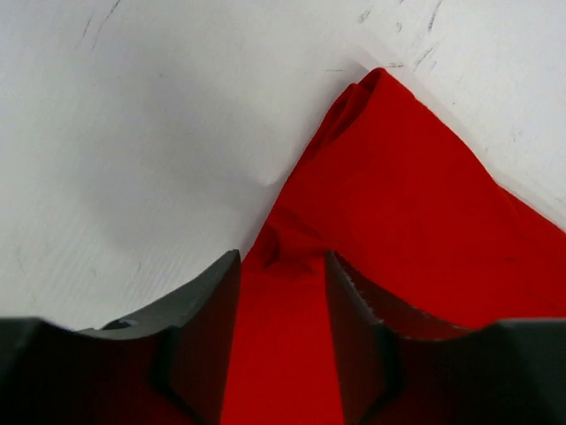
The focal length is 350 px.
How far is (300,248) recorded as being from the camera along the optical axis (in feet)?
0.577

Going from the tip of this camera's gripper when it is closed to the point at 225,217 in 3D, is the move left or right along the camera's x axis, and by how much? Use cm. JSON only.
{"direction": "left", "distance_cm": 2.7}

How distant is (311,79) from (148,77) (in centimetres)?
7.4

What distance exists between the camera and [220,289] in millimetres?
102

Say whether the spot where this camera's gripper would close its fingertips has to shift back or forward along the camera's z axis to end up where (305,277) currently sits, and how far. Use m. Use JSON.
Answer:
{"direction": "forward", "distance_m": 0.032}

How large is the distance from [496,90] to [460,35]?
38 mm

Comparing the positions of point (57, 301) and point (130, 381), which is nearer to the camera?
point (130, 381)

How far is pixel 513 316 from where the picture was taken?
229mm

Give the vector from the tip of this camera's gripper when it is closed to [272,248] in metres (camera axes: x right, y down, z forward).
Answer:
(-0.004, -0.002, 0.024)

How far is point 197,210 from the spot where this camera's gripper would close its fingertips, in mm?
48

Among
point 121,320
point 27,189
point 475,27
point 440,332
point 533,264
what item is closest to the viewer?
point 440,332

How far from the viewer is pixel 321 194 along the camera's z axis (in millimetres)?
175

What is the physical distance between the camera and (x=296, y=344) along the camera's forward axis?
7.65 inches

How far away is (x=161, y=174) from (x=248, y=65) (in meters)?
0.063

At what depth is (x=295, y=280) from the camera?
18.2cm

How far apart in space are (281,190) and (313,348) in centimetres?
9.3

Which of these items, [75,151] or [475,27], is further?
[475,27]

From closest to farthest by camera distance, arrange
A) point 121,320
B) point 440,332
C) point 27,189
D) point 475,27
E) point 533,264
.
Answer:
point 440,332, point 121,320, point 27,189, point 475,27, point 533,264

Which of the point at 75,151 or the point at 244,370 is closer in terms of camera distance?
the point at 75,151

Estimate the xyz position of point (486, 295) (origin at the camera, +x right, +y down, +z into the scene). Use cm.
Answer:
(12.8, 4.9, 21.8)

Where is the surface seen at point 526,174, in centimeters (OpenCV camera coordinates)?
(14.7, -2.6, 20.9)

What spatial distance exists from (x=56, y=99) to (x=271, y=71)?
9.2cm

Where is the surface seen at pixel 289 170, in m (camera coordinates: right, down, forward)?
(0.002, -0.024, 0.172)

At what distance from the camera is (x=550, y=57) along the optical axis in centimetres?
19.5

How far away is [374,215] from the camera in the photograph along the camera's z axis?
18.6 centimetres

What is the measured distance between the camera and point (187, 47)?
0.493 feet
